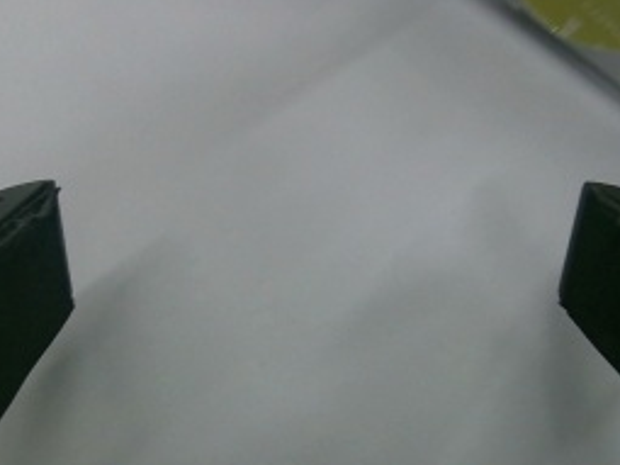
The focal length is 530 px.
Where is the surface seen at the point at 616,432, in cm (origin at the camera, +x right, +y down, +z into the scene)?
(5.8, 3.8, 10.5)

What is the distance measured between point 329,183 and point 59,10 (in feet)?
0.294

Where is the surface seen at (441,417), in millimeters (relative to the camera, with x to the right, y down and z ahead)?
(25, 35, 104)

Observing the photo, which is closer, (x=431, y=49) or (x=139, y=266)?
(x=139, y=266)

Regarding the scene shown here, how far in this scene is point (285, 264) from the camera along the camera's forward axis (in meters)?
0.114

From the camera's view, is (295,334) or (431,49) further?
(431,49)

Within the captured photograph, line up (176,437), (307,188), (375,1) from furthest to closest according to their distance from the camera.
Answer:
1. (375,1)
2. (307,188)
3. (176,437)

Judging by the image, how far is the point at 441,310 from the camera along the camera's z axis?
113 millimetres

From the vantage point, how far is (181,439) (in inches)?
3.92

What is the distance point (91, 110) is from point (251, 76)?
4.1 cm

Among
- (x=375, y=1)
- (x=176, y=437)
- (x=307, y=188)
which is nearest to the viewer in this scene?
(x=176, y=437)

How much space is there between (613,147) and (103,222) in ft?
0.401

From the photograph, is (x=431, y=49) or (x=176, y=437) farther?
(x=431, y=49)

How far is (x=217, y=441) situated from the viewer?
0.100m

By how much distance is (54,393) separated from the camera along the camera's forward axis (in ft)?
0.332

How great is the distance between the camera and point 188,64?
0.133 metres

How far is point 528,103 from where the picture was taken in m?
0.135

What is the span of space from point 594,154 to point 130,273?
112 mm

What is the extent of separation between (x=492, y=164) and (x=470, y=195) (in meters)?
0.011

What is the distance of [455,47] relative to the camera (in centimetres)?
14.0

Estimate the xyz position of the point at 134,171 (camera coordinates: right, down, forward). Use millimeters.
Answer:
(-41, -14, 121)

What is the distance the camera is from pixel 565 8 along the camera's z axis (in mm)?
128

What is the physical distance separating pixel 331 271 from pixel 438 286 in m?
0.023
